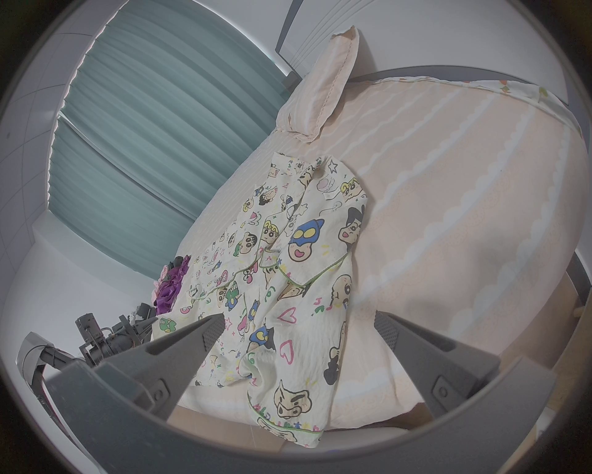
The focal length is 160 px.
am i right that the surface at 222,170 is further from camera than the surface at 338,319
Yes.
At what distance from the camera does the surface at 169,185 appear?
1.37m.
Taking depth into account, what's the distance between the surface at 169,185 and the surface at 225,126?
0.85m.
What's the distance from my viewpoint to the surface at 425,128?
0.18m.
The surface at 225,126 and the surface at 247,352: which is further from the camera?
The surface at 225,126.
Give me the depth of the surface at 207,142.
1.25m.
Determine the distance from the surface at 207,142 to the surface at 338,319.
1.72m.
